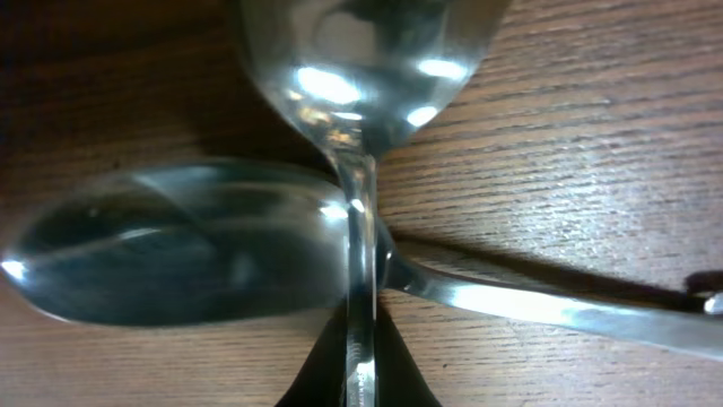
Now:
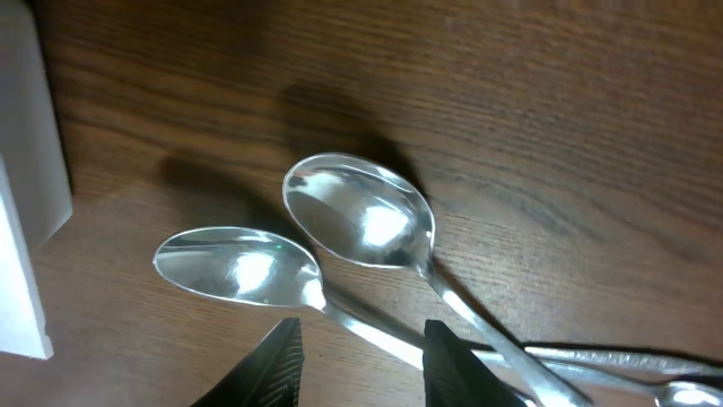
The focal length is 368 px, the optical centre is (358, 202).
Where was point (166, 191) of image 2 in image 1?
[68, 157]
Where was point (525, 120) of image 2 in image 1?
out of view
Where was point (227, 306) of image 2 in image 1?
[259, 328]
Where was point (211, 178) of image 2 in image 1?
[123, 95]
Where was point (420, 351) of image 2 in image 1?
[640, 309]
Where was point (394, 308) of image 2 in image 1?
[567, 241]
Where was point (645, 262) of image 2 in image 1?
out of view
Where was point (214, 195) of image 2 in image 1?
[145, 130]
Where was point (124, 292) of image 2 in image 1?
[109, 348]
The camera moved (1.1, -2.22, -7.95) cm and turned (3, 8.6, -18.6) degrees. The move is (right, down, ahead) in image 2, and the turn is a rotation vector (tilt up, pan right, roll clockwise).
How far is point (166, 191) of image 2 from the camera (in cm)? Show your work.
In image 1: (68, 157)
Lens distortion: small
With the camera's turn undone = (68, 157) rotated by (-3, -8.6, 18.6) degrees = (3, 60)
Parallax in x = 3 − 166 = -163 px
Pixels from centre = 3 − 358 = -355 px
Depth = (focal length × move right − pixels from centre × move ahead) ÷ parallax = (368 × 1.1 − (-355) × (-7.95)) ÷ (-163) = (404.8 − 2822.25) ÷ (-163) = -2417.45 ÷ (-163) = 14.8 cm
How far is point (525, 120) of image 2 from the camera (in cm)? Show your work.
In image 1: out of view, so can't triangulate
Depth ≈ 12.4 cm
